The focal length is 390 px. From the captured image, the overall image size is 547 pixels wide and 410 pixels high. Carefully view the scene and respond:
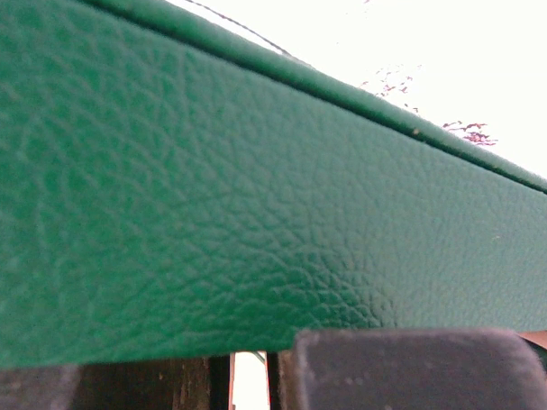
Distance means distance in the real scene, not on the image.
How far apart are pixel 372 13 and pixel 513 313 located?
0.20 m

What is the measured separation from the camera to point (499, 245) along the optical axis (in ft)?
0.26

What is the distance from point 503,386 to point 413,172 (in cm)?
3.7

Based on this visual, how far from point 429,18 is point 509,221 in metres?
0.16

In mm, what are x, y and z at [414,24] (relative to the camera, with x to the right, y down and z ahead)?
(74, -94, 206)

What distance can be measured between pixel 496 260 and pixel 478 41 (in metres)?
0.14

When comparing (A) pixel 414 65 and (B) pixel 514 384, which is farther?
(A) pixel 414 65

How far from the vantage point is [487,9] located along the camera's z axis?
0.576 ft

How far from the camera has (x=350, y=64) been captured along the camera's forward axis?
24.6cm

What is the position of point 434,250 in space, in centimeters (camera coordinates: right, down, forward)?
(2.8, 0.8, 6.8)

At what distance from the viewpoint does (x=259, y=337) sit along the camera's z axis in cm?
5.2

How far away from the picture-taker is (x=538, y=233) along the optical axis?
0.277 ft

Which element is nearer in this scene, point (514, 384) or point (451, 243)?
point (514, 384)

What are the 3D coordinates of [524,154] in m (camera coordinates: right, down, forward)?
(0.105, -0.021, 0.166)

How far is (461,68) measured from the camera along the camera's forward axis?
0.19 m

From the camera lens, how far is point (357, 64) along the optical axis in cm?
24.2

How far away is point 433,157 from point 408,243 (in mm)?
15

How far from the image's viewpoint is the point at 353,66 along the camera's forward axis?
0.24 metres

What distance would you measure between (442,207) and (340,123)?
2.7 centimetres

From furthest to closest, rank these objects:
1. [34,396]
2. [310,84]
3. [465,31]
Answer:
1. [465,31]
2. [310,84]
3. [34,396]

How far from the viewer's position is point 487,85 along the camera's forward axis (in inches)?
6.97

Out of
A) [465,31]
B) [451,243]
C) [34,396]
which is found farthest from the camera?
[465,31]

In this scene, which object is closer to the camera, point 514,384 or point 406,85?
point 514,384
